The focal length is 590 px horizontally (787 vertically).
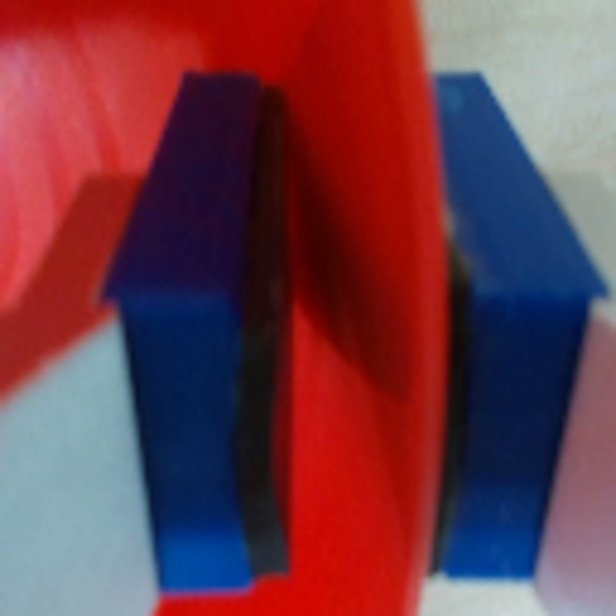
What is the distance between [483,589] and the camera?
0.158m

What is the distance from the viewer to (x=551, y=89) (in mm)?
103

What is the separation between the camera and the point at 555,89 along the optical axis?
0.339ft

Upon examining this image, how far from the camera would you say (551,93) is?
0.103 meters

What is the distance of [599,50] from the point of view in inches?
4.03

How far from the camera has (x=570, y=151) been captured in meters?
0.109
